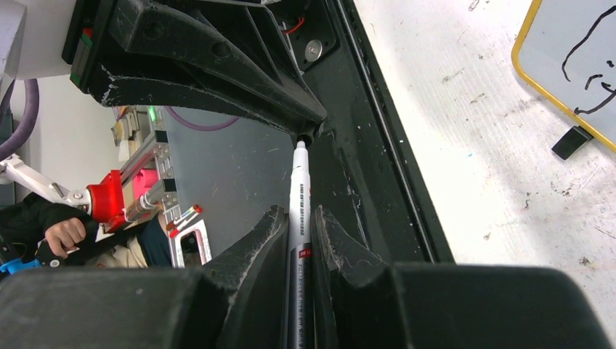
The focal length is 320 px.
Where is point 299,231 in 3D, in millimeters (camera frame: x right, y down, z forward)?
(-2, 23, 129)

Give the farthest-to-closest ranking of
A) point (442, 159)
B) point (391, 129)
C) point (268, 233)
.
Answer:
point (391, 129), point (442, 159), point (268, 233)

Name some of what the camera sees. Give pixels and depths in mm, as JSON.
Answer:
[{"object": "white marker", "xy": [299, 189], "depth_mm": 152}]

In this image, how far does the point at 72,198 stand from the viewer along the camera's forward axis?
2.715 ft

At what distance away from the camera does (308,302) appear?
0.349 ft

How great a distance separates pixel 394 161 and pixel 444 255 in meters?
0.11

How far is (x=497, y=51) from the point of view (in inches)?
11.21

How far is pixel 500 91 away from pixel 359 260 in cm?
27.8

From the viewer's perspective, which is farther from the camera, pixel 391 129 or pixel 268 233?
pixel 391 129

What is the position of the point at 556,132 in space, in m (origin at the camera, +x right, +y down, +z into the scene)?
(0.207, -0.034, 0.257)

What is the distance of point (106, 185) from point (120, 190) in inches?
1.48

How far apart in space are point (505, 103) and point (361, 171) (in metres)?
0.16

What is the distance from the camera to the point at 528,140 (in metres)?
0.27

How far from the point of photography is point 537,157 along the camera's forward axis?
266 millimetres

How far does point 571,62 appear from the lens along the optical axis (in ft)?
0.68

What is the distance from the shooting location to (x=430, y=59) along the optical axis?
327 mm

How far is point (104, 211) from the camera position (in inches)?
33.32

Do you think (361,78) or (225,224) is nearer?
(361,78)
